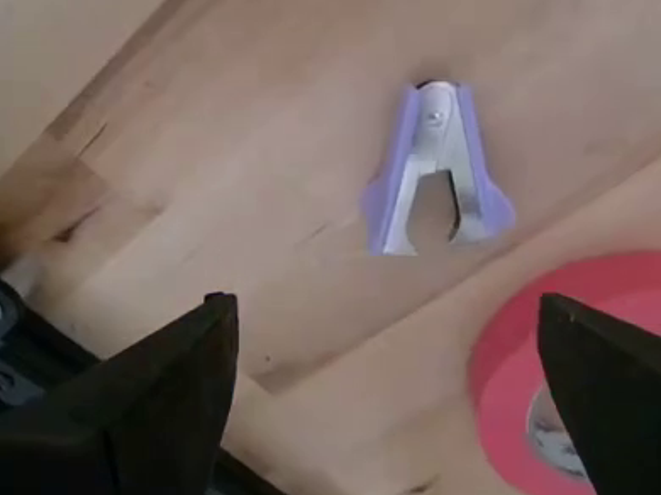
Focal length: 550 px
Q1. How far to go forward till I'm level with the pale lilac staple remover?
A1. 79 mm.

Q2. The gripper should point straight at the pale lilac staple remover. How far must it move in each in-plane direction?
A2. Right: 19 mm and up: 19 mm.

